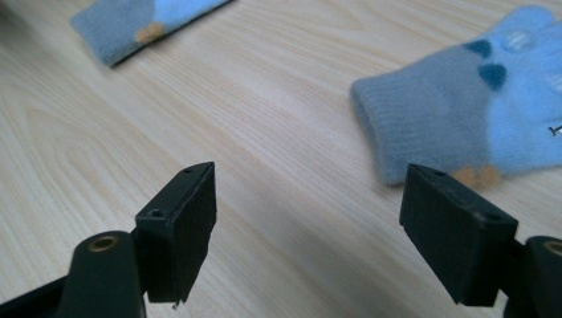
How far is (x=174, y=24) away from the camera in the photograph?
0.19 m

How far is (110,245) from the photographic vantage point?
6.2 centimetres

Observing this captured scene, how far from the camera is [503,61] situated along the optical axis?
0.14m

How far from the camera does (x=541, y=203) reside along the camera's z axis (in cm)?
11.8

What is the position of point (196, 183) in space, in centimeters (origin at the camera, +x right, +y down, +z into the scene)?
(-2.3, 0.7, 8.1)

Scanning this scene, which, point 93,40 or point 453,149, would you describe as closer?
point 453,149

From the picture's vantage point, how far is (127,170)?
0.16 m

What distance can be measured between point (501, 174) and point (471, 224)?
7.5 centimetres

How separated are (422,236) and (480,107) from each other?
7.8cm

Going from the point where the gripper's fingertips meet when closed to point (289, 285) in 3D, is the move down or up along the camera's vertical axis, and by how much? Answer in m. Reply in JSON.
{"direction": "down", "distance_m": 0.045}

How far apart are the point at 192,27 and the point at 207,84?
55 millimetres

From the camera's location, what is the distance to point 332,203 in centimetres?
13.2

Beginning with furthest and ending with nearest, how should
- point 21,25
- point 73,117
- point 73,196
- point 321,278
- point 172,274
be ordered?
point 21,25, point 73,117, point 73,196, point 321,278, point 172,274

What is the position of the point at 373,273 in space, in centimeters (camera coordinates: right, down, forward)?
(3.8, 4.7, 11.7)

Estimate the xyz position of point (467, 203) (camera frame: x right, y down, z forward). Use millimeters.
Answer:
(45, 11, 69)

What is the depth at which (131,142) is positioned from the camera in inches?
6.51

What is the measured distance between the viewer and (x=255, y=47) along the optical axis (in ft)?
0.59

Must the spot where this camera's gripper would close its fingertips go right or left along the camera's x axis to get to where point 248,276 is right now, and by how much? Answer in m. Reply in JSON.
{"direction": "left", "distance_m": 0.023}

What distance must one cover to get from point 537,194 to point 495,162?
0.83 inches

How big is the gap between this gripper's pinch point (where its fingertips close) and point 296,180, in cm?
2.7

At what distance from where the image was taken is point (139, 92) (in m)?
0.18

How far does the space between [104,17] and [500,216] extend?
239mm

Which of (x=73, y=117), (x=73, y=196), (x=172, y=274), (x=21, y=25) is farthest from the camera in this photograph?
(x=21, y=25)

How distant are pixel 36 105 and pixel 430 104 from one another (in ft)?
0.79

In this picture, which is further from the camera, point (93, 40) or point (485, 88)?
point (93, 40)

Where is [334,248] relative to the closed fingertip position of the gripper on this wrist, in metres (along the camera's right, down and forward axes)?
(0.015, 0.030, 0.011)

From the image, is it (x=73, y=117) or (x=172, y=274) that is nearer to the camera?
(x=172, y=274)
